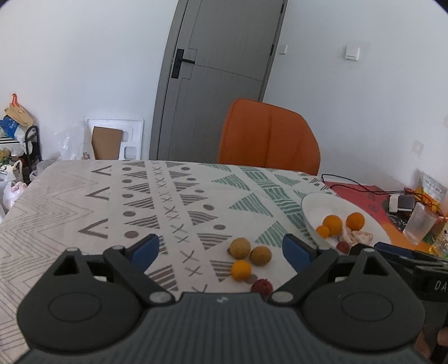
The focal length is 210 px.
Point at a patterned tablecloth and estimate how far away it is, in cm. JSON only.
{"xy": [84, 207], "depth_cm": 25.6}
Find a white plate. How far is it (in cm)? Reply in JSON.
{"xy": [314, 207], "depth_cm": 36.7}
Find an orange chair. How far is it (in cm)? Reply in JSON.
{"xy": [269, 137], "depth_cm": 81.3}
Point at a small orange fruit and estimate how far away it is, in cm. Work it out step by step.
Pixel: (241, 269)
Endpoints: (230, 271), (251, 269)
Span in the image = sqrt((251 - 230)**2 + (271 - 269)**2) = 21 px
Physical span ~ 2.3 cm
Depth = focal length * physical span / span in the image = 210 * 2.3 / 21 = 23.0 cm
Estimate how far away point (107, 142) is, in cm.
137.9
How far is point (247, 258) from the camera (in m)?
0.256
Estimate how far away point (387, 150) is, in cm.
71.4
